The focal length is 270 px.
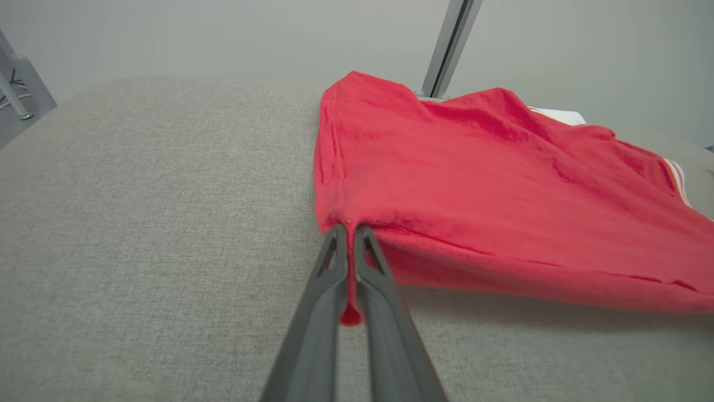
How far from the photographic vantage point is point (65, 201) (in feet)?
0.636

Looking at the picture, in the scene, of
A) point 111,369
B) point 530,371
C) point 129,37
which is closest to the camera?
point 111,369

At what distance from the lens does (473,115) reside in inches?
12.28

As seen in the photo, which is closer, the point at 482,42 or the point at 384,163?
the point at 384,163

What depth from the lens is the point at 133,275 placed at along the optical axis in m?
0.162

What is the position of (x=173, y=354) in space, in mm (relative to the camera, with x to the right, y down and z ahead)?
(-95, 74, 139)

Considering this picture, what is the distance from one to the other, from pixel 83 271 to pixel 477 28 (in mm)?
764

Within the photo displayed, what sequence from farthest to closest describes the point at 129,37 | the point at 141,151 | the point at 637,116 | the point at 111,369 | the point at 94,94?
1. the point at 637,116
2. the point at 129,37
3. the point at 94,94
4. the point at 141,151
5. the point at 111,369

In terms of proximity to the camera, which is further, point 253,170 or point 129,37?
point 129,37

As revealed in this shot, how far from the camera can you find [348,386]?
140 millimetres

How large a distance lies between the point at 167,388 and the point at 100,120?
280mm

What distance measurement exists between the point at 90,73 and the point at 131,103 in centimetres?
57.7

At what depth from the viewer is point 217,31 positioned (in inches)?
23.37

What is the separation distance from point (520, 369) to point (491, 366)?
18 mm

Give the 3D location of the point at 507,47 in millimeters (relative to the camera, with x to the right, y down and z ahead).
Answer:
(357, -385, 628)

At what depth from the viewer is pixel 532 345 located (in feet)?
0.534

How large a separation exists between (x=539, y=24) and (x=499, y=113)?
0.472 meters

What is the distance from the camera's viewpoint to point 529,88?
0.701 m

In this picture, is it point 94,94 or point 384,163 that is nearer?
point 384,163

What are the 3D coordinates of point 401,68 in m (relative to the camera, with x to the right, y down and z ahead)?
(0.112, -0.352, 0.668)

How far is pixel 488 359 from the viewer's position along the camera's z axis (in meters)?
0.156

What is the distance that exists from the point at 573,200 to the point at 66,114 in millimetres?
506

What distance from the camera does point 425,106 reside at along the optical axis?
31.9 cm
